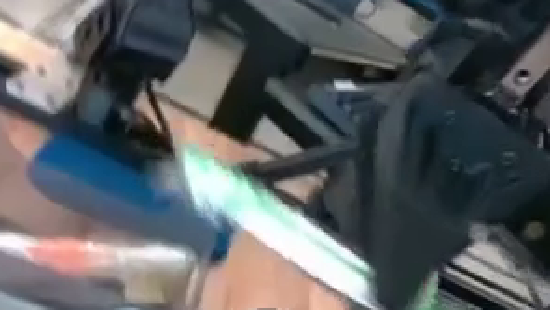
From where the picture was taken, the spot at pixel (60, 187) is about 21.4 inches away.
The spot at pixel (2, 62) and the spot at pixel (53, 211) sit about 8.7 inches from each other.
The depth of the spot at pixel (256, 6) is 34.8 inches.
Of the spot at pixel (532, 109) and the spot at pixel (2, 62), the more distant from the viewpoint is the spot at pixel (2, 62).
The distance between the lens and the spot at pixel (53, 211) is 20.3 inches.
The distance between the lens and the spot at pixel (53, 129) is 24.2 inches.
The photo places the spot at pixel (545, 219) at a depth of 9.5 inches.
The distance of the spot at pixel (60, 187) from the spot at pixel (545, 219) is about 16.8 inches.
